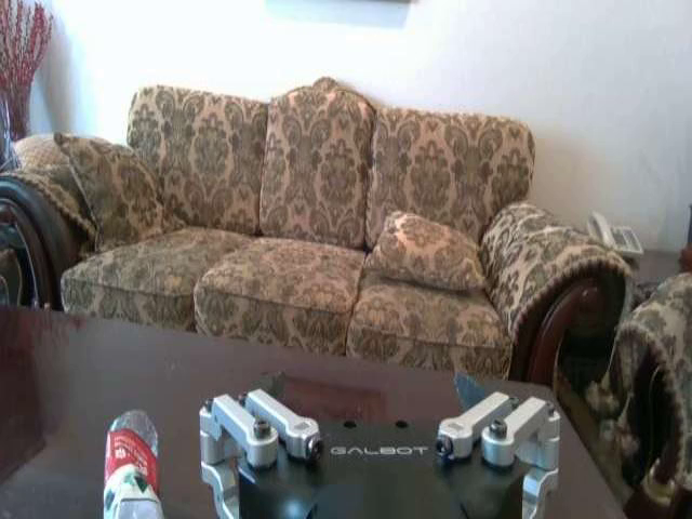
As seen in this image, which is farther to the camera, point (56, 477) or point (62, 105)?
point (62, 105)

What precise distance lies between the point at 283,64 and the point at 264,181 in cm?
56.7

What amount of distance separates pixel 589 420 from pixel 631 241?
2.961ft

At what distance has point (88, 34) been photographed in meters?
2.085

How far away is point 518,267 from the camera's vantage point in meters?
1.210

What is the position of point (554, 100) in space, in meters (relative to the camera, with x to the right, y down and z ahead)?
(1.067, -0.650, 1.820)

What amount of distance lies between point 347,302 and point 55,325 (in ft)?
2.626

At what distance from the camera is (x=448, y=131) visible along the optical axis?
5.402 feet

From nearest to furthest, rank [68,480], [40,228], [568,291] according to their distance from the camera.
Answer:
[68,480] → [568,291] → [40,228]

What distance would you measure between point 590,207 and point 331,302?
5.156ft

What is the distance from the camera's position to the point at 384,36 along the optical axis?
1.879 meters

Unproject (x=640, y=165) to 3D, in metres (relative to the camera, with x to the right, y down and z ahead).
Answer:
(1.525, -0.393, 1.824)

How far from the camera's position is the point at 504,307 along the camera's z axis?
119.9 cm

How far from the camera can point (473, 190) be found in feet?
5.356

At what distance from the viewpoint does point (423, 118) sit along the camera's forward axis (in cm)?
168.0

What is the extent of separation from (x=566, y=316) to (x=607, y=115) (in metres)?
1.178

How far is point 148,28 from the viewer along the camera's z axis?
80.00 inches

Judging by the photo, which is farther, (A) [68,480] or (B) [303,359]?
(B) [303,359]

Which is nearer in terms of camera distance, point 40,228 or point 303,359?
point 303,359

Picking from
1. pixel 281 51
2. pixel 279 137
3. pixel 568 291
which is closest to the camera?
pixel 568 291

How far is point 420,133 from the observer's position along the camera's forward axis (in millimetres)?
1662

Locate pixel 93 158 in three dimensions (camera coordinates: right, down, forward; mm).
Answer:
(-1045, -329, 1418)

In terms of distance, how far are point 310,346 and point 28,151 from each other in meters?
1.686
